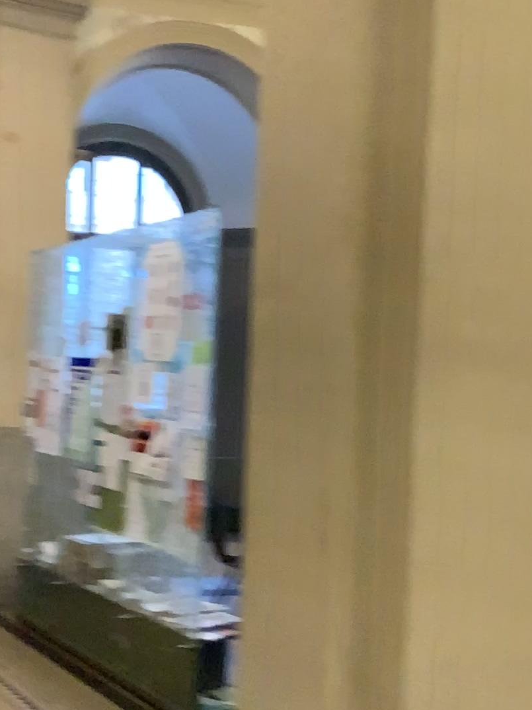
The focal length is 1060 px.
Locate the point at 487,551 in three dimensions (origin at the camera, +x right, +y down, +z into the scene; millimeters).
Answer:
(774, 688, 3686)

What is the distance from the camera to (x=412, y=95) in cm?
357

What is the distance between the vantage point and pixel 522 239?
3.71 meters

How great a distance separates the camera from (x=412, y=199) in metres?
3.56

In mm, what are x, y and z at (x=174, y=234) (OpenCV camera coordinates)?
(-421, -556, 4928)

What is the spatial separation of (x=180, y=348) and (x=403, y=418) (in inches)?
61.7

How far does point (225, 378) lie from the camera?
4.23 metres

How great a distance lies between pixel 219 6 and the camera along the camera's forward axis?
4.12 m

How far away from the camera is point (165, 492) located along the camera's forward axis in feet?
16.0

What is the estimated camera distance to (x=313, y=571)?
3573 millimetres

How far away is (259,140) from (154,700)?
260 centimetres

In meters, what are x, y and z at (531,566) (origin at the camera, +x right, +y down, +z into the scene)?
(0.96, 0.76, 3.81)

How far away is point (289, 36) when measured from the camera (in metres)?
3.67

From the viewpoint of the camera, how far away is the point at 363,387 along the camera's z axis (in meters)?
3.59
